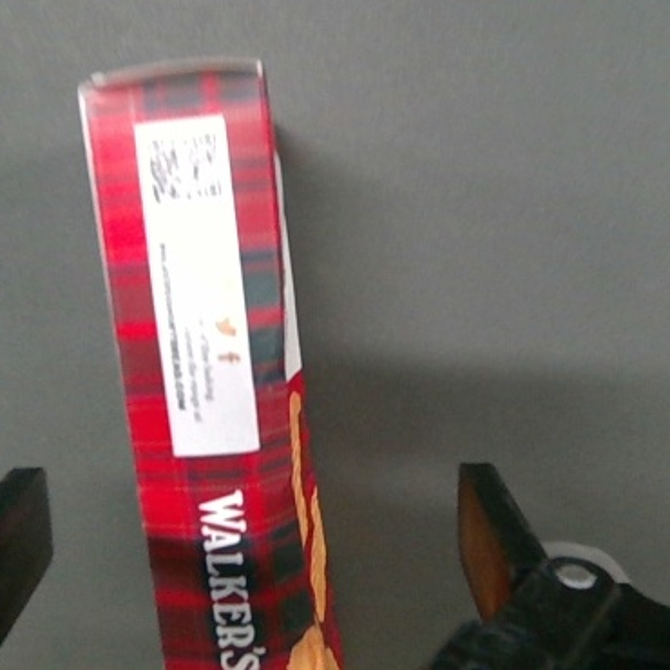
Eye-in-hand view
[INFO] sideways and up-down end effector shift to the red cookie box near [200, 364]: left 0 inches / up 1 inch
